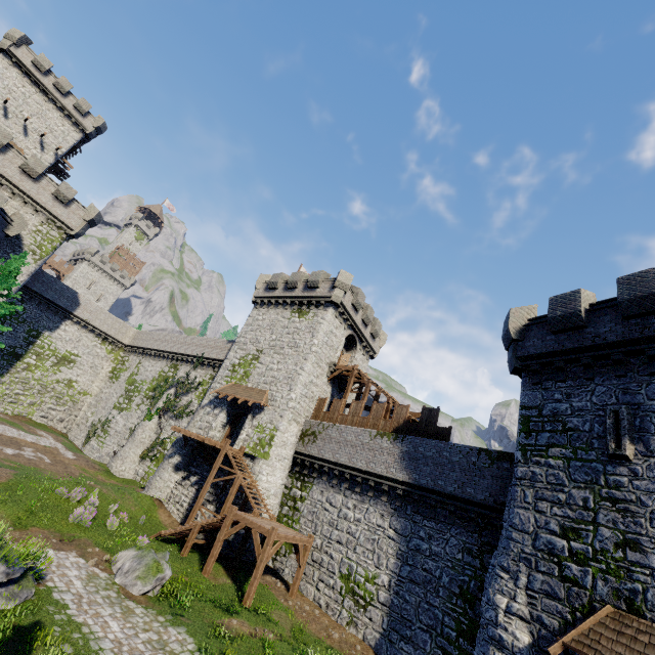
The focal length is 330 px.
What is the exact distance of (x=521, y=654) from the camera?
10336 mm

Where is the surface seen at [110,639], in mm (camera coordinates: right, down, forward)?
(-6459, 9255, 9727)

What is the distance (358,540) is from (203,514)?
9.99 metres

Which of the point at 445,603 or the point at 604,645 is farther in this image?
the point at 445,603

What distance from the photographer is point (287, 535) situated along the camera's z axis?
16.9 meters

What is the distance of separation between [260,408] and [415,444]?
12.6 metres

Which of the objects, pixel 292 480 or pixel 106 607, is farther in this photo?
pixel 292 480

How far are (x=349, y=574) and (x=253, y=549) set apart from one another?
6.47 metres

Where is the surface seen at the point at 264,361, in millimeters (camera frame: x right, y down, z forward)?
(-5567, 3033, 28969)

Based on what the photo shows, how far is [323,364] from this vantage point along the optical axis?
2841 centimetres

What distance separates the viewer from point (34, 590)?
1024cm

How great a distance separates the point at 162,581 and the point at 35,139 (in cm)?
5186

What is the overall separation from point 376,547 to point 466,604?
501 centimetres

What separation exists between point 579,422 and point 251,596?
1592 cm

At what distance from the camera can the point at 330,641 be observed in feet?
50.2

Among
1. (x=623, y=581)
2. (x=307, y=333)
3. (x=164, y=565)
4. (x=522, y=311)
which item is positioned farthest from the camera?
(x=307, y=333)

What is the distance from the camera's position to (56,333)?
41.0m

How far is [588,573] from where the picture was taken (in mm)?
10164

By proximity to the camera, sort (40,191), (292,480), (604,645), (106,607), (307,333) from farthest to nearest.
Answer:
(40,191) → (307,333) → (292,480) → (106,607) → (604,645)

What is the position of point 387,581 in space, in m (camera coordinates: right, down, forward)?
(3.02, 12.81, 16.50)

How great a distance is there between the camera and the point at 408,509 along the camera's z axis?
58.4ft

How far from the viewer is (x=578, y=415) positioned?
12.7 metres

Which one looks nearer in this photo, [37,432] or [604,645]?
[604,645]
